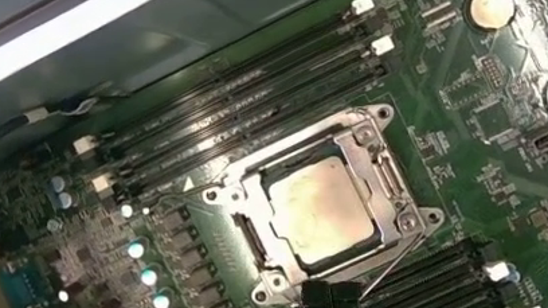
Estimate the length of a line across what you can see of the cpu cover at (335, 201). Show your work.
True size: about 8.2 cm
Edges: (247, 241), (400, 173)
Apparent size = sqrt((400 - 247)^2 + (241 - 173)^2) = 167 px
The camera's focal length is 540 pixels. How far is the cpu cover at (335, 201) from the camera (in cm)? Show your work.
Distance = focal length * true size / apparent size = 540 * 8.2 / 167 = 26.5 cm
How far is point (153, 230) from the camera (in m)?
0.269
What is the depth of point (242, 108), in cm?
26.3
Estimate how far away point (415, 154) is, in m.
0.258
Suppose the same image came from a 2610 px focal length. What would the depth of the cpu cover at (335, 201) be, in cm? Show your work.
Distance = focal length * true size / apparent size = 2610 * 8.2 / 167 = 128.2 cm
